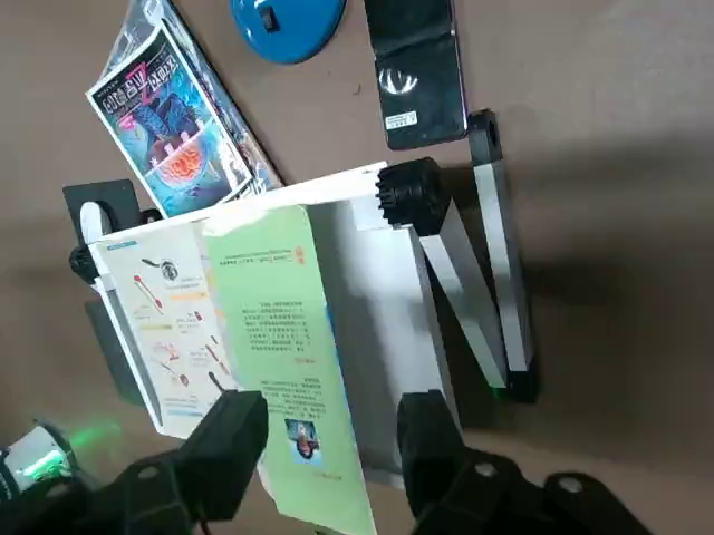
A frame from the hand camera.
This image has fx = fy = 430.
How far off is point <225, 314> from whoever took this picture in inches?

12.2 inches, roughly.

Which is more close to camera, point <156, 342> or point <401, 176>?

The nearer one is point <401, 176>.

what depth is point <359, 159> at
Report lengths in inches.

About 16.7 inches from the camera.

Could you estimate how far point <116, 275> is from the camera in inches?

The depth is 18.8 inches.

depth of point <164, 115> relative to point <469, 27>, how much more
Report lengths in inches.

Something like 7.0 inches.

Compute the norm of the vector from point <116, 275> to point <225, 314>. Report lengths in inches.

Approximately 9.6 inches.

